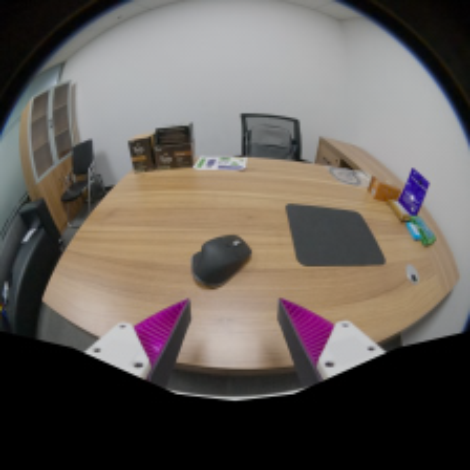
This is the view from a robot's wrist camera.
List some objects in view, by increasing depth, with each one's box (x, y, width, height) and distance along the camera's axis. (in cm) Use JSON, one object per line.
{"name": "black computer mouse", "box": [193, 235, 59, 52], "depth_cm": 29.5}
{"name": "black mouse pad", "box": [285, 204, 101, 62], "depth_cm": 39.7}
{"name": "orange box", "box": [367, 176, 34, 25], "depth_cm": 53.5}
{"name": "brown cardboard box", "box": [128, 134, 27, 38], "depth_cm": 56.8}
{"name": "brown cardboard box", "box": [153, 143, 40, 27], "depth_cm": 61.5}
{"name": "black chair", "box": [241, 113, 63, 49], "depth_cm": 102.7}
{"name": "wooden cabinet", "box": [315, 138, 44, 32], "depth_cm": 120.7}

